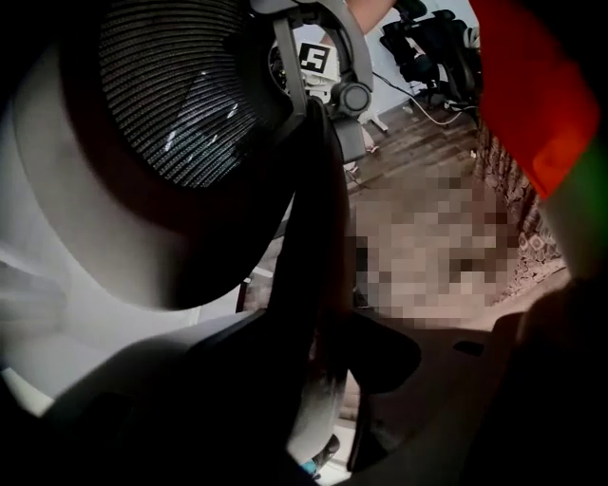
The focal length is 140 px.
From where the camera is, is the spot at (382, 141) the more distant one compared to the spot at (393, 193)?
yes
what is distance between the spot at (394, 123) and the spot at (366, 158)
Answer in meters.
0.69
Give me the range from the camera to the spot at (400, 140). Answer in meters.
1.20
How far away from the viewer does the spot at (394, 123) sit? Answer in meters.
1.33
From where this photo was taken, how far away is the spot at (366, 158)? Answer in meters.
1.46
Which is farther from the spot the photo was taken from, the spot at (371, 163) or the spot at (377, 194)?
spot at (371, 163)
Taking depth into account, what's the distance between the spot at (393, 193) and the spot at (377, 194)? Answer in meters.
0.15
